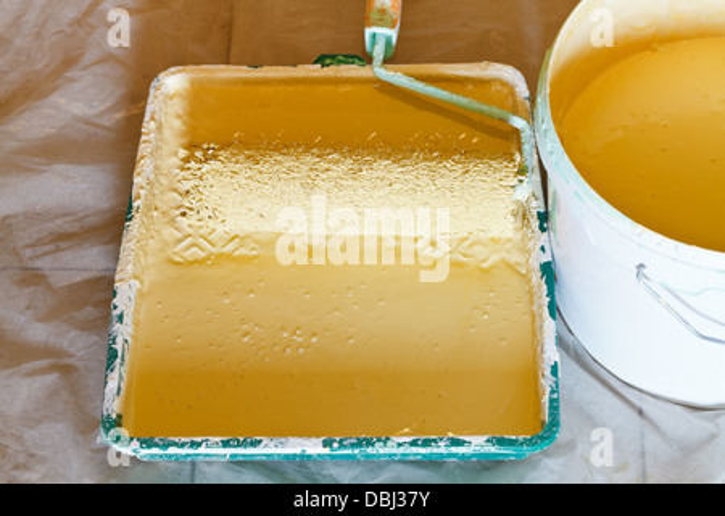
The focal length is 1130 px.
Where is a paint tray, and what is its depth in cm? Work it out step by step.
Pixel: (195, 250)
Endpoints: (128, 453), (482, 63)
Size in the image = √((482 − 128)² + (453 − 63)²) = 527 px
Real size ≈ 39.1 cm
Depth = focal length × real size ÷ size in the image = 1130 × 39.1 ÷ 527 = 83.8 cm
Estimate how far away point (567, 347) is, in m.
0.843
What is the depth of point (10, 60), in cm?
96.2
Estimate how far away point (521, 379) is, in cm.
76.6
